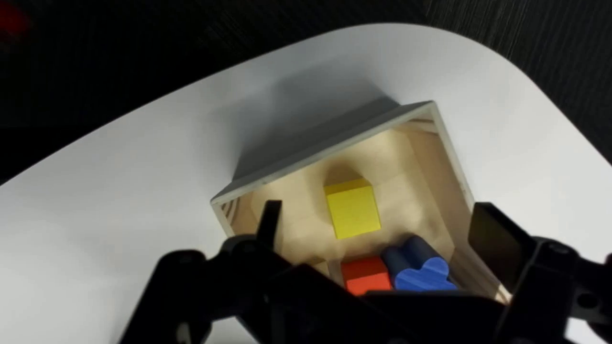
Question: What distance separates the red block near 367,279 from pixel 533,71? Report lengths in inches. Roughly is fine.
Answer: approx. 40 inches

Question: Judging from the image, how far is the lobed blue block near 425,277 from pixel 54,315? Report lengths in inches. Roughly is fine.
Answer: approx. 11 inches

Question: Does the camera see the yellow cube near 354,212 from a shorter distance than pixel 533,71? True or false?
Answer: true

